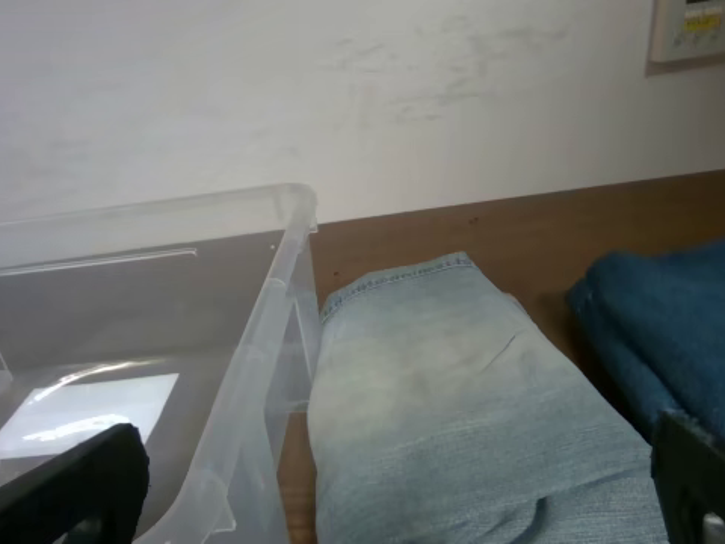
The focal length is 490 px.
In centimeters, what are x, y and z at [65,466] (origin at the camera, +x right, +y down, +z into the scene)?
(-4.5, 3.0, 7.6)

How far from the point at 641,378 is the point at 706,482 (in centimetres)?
23.1

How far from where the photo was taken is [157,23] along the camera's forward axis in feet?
1.684

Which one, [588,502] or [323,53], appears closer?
[588,502]

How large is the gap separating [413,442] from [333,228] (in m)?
0.392

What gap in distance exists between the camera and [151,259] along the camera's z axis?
1.224 feet

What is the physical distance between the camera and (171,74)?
0.538 metres

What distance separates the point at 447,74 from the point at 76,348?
1.499ft

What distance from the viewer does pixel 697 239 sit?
47.0cm

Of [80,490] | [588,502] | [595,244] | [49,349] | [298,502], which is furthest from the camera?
[595,244]

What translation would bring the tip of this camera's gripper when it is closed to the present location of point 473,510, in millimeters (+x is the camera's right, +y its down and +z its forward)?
(46, 70, 118)

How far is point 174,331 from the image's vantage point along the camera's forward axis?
40.7 cm

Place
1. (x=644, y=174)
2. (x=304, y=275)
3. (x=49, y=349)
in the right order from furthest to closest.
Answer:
(x=644, y=174)
(x=49, y=349)
(x=304, y=275)

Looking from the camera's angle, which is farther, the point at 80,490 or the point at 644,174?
the point at 644,174

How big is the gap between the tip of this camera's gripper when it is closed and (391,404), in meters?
0.198

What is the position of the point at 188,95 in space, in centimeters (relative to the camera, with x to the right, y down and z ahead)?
(-19.4, -19.7, 55.0)

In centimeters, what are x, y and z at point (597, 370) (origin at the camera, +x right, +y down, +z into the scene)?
(16.5, 6.9, 33.8)

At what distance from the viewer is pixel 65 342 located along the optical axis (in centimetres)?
41.7

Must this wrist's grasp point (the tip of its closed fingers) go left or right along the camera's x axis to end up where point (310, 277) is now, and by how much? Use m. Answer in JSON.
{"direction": "left", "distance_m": 0.039}

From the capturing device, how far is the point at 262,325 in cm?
20.9

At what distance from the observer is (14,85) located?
542 mm

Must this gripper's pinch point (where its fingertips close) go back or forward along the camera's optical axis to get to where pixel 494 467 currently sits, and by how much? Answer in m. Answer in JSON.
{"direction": "forward", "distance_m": 0.135}

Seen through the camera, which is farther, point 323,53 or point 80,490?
point 323,53

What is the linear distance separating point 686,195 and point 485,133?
243 millimetres

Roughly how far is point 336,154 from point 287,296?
1.225 ft

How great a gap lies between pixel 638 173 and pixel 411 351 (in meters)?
0.456

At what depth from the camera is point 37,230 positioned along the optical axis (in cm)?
36.4
